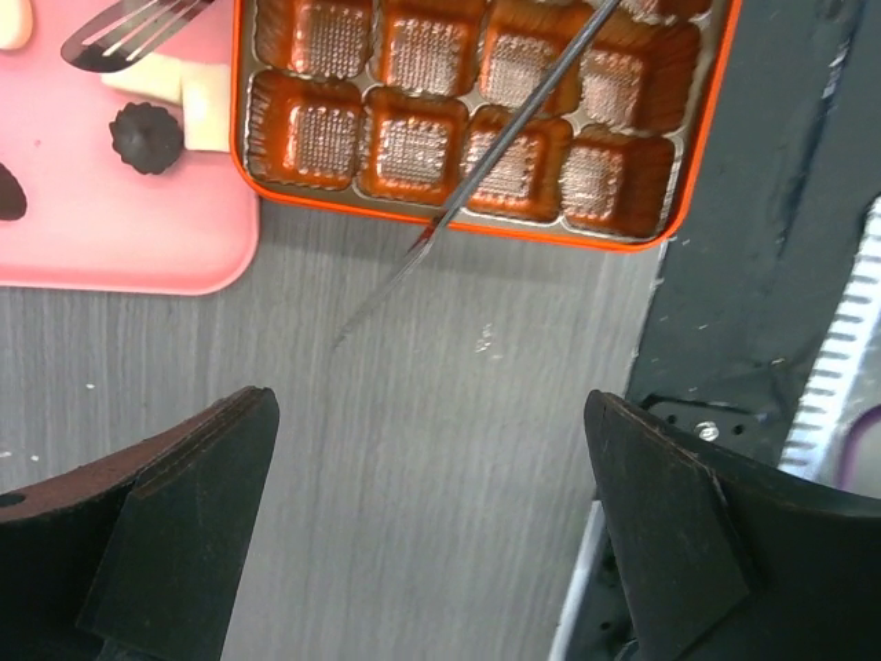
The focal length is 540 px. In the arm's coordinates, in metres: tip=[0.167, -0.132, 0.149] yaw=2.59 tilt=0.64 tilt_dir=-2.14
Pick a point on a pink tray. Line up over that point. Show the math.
Pink tray: pixel (105, 226)
Where the gripper would land: (428, 307)
Offset right in the image ≈ -0.157 m
Offset up in the image ≈ 0.043 m
Image right, in the arm's axes = (cos(yaw), sin(yaw)) = (cos(2.59), sin(2.59)) = (-0.852, 0.524)
Image up, in the arm's axes = (-sin(yaw), cos(yaw)) = (-0.524, -0.852)
Move = offset right × image right + offset up × image up = -0.157 × (-0.852, 0.524) + 0.043 × (-0.524, -0.852) = (0.111, -0.119) m
Goal = tip + move = (0.167, -0.132) + (0.111, -0.119) = (0.278, -0.251) m
Length of the move = √(0.111² + (-0.119)²) = 0.163 m
Already lined up (within 0.02 m)? 0.163 ≥ 0.02, so no
